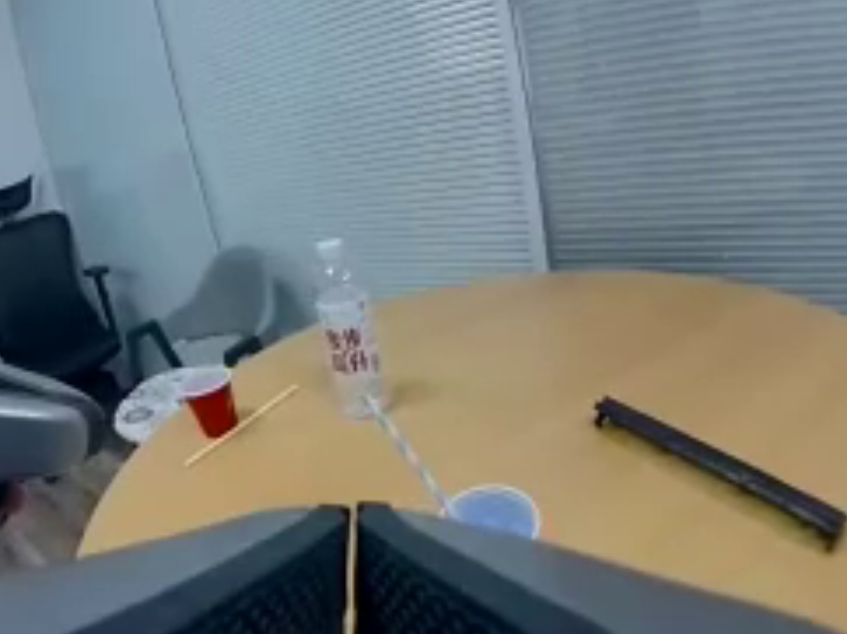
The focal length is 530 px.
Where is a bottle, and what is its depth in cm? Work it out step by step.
Pixel: (344, 313)
Opposite edges: (329, 238), (365, 413)
Size in pixels = √((365 - 329)² + (413 - 238)²) = 179 px
Real size ≈ 22.3 cm
Distance = focal length · real size / size in pixels = 530 · 22.3 / 179 = 66.0 cm
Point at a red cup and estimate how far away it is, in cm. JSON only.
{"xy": [204, 387], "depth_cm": 66.3}
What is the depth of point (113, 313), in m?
2.386
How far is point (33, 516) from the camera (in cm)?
167.6
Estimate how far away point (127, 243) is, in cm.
210.6
